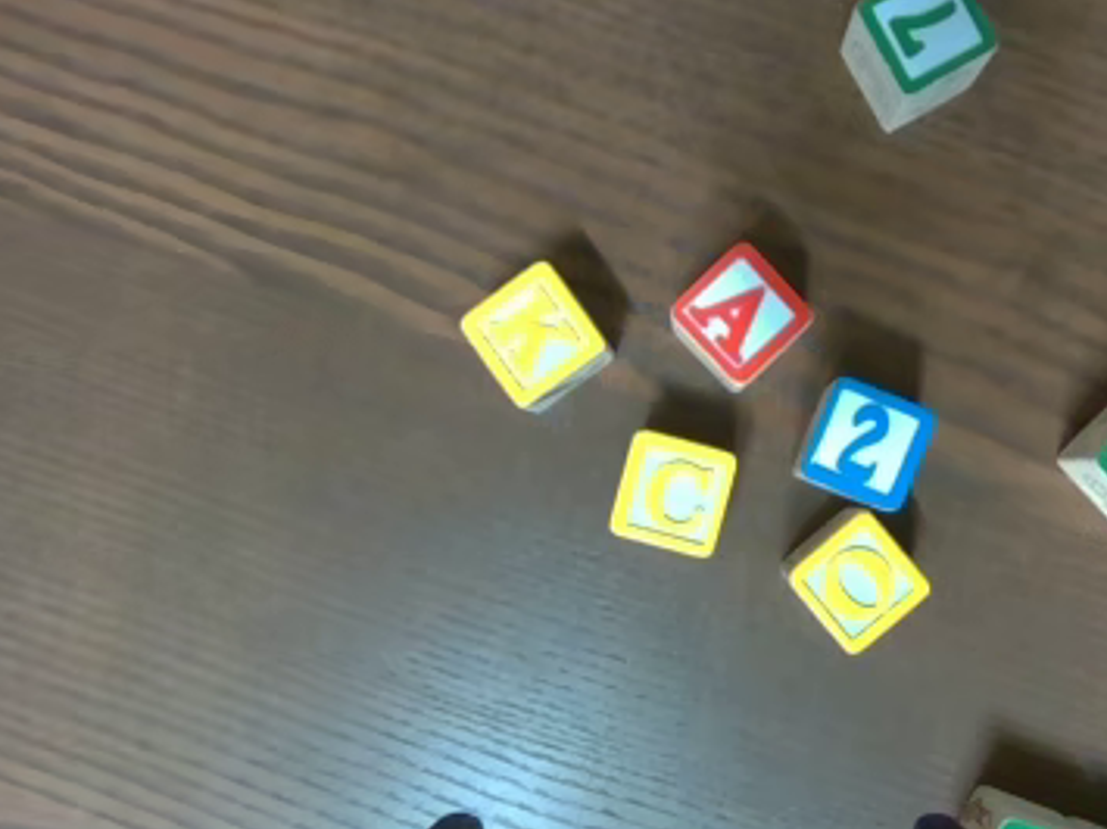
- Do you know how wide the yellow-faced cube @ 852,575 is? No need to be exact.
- Around 1 inch, I'd say.
